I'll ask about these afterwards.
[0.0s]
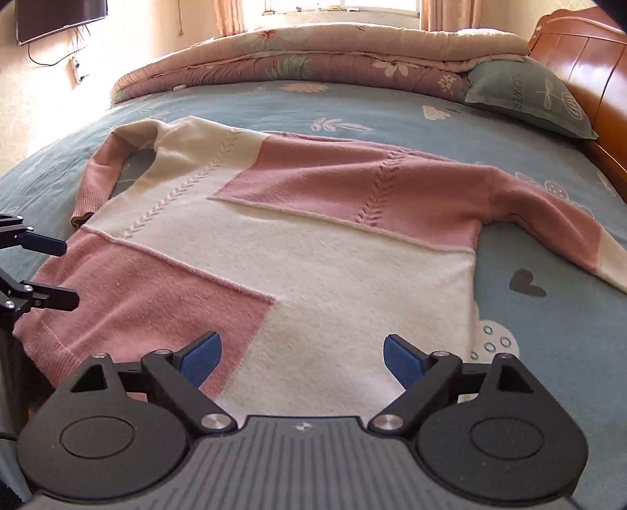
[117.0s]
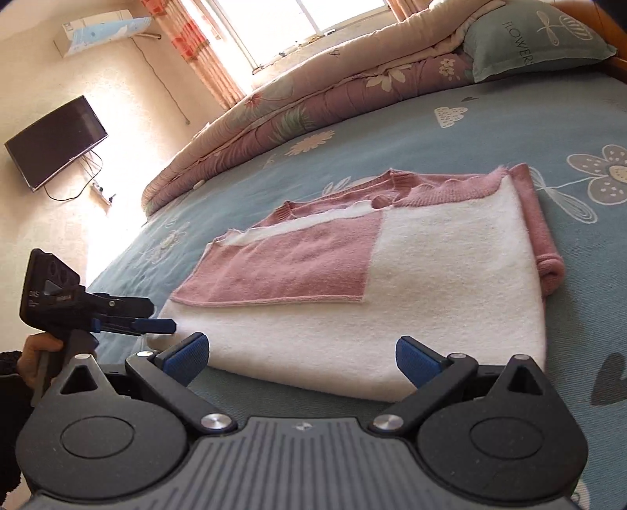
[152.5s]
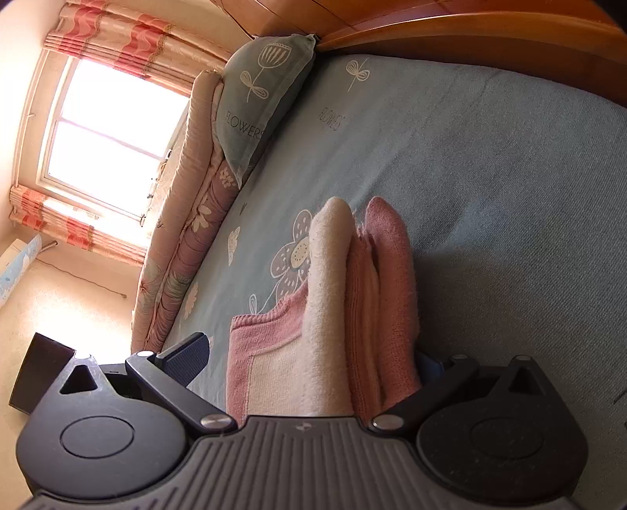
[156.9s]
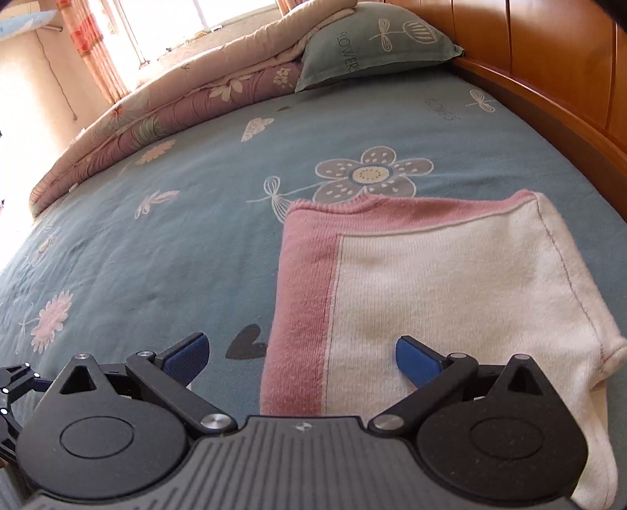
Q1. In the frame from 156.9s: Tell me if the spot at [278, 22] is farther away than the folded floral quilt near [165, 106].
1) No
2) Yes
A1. 1

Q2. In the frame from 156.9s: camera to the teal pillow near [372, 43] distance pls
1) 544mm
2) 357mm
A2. 1

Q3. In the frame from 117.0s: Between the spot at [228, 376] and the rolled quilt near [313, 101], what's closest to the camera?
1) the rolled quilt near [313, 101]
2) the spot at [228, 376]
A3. 2

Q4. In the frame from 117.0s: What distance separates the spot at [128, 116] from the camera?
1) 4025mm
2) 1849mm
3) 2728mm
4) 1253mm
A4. 2

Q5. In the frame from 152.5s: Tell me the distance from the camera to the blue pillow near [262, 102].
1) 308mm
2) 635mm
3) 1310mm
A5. 2

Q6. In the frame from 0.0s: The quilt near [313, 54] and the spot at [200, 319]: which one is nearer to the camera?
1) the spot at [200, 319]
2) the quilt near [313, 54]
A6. 1

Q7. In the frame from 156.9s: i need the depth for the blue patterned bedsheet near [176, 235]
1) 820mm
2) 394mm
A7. 2

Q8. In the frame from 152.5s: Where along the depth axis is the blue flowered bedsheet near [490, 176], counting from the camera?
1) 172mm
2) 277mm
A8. 1

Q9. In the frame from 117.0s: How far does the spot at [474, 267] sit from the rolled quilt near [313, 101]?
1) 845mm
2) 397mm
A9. 1

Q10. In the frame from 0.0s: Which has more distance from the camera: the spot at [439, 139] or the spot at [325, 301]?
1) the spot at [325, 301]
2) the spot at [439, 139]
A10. 2

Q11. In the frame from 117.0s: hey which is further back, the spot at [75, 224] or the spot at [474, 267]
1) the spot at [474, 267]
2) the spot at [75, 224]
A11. 2

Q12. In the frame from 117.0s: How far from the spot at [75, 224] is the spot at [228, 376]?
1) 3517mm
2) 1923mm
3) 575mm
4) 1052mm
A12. 2

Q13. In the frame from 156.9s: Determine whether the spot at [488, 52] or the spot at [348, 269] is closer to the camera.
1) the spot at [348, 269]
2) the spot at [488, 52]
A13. 1

